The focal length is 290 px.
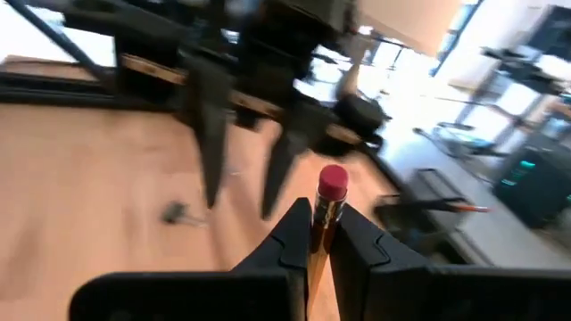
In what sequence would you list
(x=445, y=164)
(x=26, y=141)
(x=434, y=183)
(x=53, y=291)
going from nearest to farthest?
(x=53, y=291)
(x=26, y=141)
(x=434, y=183)
(x=445, y=164)

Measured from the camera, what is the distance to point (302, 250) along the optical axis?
67 millimetres

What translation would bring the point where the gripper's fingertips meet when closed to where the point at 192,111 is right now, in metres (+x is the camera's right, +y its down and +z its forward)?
(-0.074, -0.051, 0.076)

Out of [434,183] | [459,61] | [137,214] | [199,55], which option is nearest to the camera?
[199,55]

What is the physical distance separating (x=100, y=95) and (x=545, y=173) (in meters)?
3.16

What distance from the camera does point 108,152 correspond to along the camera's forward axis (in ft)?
1.51

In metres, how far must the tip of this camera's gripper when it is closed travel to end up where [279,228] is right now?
0.03

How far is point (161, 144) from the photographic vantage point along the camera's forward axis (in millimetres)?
511

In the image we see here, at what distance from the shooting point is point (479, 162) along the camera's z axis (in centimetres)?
309.1

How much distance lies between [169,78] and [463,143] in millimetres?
3519

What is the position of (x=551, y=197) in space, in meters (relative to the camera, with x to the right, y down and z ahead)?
(2.152, 0.293, 2.367)

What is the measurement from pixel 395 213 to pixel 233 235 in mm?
302

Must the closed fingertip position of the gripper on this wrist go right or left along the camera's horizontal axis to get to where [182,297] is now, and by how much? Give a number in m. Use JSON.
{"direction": "left", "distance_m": 0.024}

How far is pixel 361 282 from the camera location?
6.2cm

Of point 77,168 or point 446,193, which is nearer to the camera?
point 77,168

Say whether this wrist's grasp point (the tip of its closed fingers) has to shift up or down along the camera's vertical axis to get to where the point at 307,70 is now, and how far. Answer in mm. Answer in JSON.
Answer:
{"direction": "up", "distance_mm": 83}

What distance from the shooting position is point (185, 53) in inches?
7.28

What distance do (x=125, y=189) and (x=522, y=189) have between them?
124.40 inches

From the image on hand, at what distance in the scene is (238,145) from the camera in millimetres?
579

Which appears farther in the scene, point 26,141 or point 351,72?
point 351,72

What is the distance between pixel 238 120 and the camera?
212 mm

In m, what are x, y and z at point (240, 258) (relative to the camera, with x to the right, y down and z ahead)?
(-0.068, 0.128, 0.386)

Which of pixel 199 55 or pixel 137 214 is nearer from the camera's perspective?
pixel 199 55

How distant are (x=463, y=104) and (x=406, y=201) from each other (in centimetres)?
382.3

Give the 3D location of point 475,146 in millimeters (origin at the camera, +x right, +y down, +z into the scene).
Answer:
(1992, -167, 3099)

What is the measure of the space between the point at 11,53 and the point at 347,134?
73.8cm

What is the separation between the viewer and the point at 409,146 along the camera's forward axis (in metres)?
2.92
